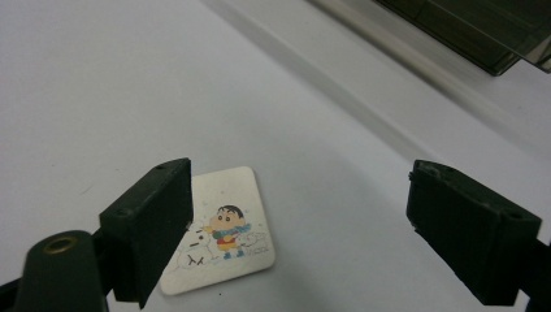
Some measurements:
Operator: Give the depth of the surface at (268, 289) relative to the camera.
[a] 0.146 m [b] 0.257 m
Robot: [a]
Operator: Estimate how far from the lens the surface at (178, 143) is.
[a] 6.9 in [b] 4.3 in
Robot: [a]
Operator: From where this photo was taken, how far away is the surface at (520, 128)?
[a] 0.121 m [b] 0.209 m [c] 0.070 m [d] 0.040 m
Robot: [b]
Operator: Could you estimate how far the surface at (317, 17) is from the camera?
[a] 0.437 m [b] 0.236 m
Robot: [b]
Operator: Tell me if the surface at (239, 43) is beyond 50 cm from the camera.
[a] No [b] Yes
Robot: [a]
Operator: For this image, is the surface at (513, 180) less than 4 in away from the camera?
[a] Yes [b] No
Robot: [b]
